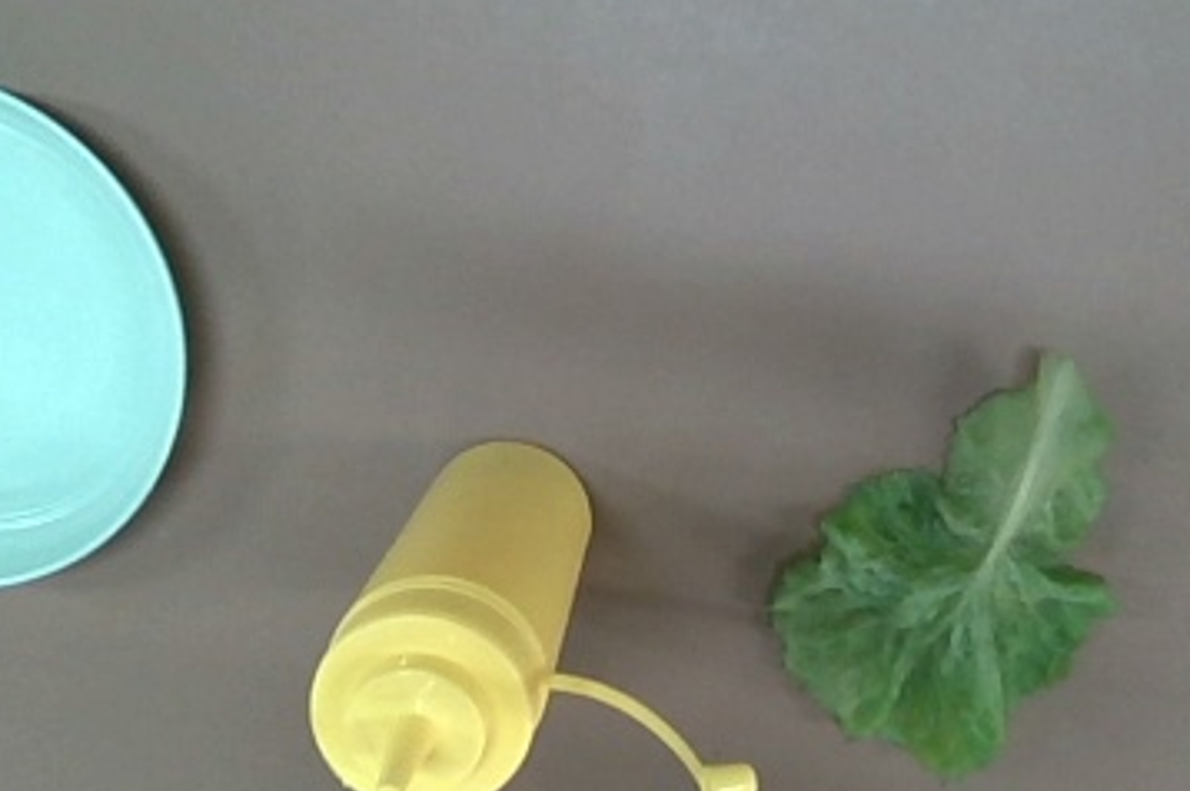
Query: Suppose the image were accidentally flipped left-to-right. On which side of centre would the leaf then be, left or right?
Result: Left
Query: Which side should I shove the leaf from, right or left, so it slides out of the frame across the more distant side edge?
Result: Right
